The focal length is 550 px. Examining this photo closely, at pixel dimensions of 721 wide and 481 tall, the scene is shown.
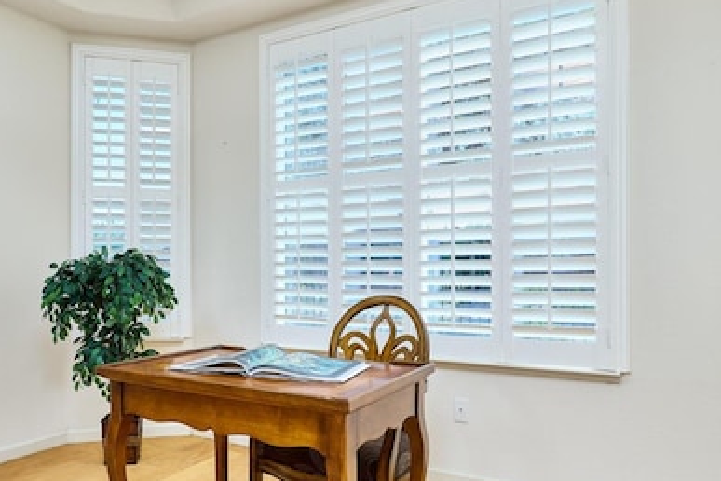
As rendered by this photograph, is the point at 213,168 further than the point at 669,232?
Yes

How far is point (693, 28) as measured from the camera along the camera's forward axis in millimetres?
2462

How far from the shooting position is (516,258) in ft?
8.70

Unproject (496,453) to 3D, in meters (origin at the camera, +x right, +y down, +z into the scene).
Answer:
(0.65, 1.04, 2.69)

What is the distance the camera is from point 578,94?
2.59m

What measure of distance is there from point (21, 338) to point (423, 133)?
8.54 ft

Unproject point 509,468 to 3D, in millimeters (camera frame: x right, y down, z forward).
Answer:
(702, 1097, 2660)

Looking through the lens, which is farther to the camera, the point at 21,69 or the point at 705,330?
the point at 21,69

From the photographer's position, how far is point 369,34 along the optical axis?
3093mm

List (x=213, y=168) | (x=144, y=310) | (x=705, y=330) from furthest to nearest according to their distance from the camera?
1. (x=213, y=168)
2. (x=144, y=310)
3. (x=705, y=330)

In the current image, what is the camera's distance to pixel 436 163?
113 inches

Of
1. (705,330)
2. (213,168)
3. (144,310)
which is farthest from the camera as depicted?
(213,168)

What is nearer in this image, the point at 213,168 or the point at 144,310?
the point at 144,310

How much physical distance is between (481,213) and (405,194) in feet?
1.37

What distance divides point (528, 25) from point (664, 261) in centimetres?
122

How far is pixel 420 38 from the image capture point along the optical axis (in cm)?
296

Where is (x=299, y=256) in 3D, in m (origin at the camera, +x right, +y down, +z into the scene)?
(-0.38, 0.10, 3.25)

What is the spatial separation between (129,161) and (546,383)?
2789 millimetres

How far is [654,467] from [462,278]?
112 cm

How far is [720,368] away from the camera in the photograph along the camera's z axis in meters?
2.34

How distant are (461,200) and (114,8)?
7.77 feet

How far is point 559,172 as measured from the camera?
2599mm

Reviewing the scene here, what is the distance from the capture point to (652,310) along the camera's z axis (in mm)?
2465
